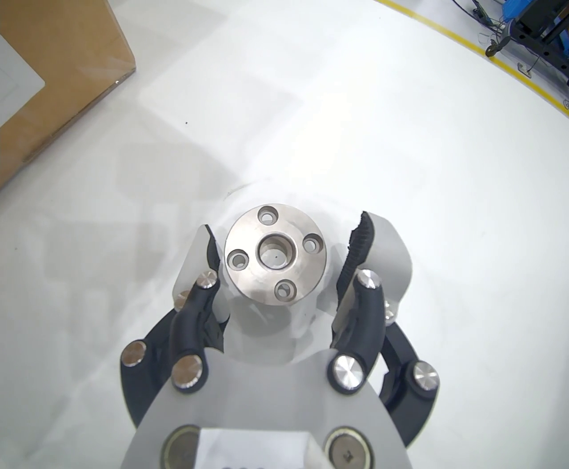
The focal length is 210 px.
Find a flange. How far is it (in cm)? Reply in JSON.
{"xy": [295, 272], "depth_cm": 10.6}
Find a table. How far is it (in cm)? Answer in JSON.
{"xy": [400, 133], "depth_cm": 17.9}
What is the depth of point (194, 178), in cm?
15.8
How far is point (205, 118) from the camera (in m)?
0.172
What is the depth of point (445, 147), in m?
0.179
